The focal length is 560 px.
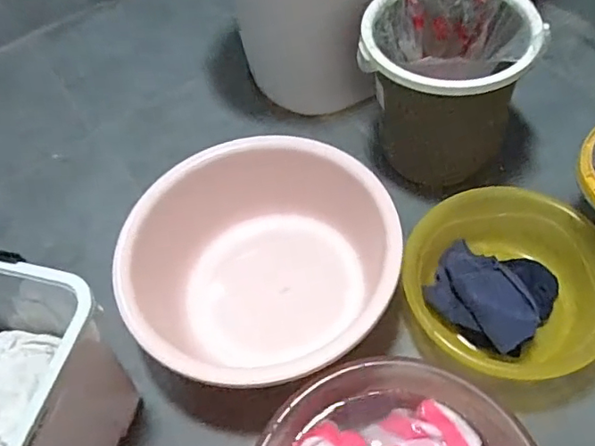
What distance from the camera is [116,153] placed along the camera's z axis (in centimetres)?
113.1

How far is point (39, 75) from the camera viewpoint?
4.104 ft

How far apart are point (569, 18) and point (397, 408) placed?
96.6cm

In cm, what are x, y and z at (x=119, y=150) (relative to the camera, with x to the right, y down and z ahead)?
(-35.3, -14.5, 113.6)

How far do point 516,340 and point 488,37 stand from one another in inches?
19.11

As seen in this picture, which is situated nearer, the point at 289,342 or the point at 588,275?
the point at 588,275

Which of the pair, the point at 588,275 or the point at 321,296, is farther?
the point at 321,296

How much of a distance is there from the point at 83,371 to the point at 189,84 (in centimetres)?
66.3

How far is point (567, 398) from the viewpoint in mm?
760

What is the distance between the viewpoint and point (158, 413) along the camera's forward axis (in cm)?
79.3

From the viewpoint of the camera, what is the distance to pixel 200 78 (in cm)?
117.1

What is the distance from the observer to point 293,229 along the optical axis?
2.873 ft

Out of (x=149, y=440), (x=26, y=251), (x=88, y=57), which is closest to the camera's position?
(x=149, y=440)

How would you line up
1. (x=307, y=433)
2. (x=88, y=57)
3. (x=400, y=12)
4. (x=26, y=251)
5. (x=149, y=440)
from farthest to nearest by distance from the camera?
1. (x=88, y=57)
2. (x=26, y=251)
3. (x=400, y=12)
4. (x=149, y=440)
5. (x=307, y=433)

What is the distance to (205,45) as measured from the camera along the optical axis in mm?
1195

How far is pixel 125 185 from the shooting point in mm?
1097

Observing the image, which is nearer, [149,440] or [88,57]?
[149,440]

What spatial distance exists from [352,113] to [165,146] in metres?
0.38

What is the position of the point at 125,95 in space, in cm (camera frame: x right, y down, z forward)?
(-35.7, -26.6, 119.0)

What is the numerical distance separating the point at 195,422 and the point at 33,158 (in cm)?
64.1

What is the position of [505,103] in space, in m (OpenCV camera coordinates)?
(0.336, -0.194, 0.872)

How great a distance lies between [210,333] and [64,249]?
356 mm

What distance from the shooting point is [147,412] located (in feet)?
2.59
